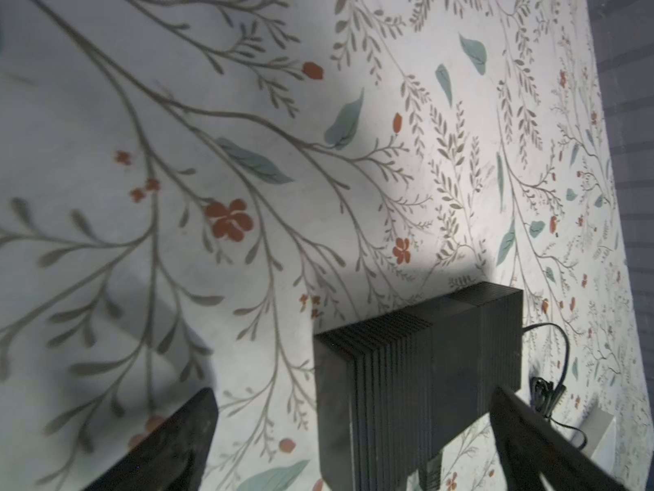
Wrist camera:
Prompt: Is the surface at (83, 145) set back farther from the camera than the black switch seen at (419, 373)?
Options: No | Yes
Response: No

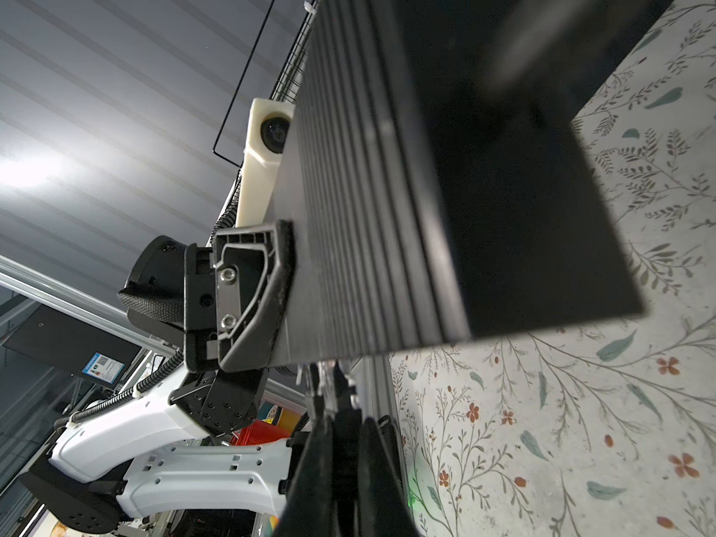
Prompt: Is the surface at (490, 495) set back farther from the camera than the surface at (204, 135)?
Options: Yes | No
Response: No

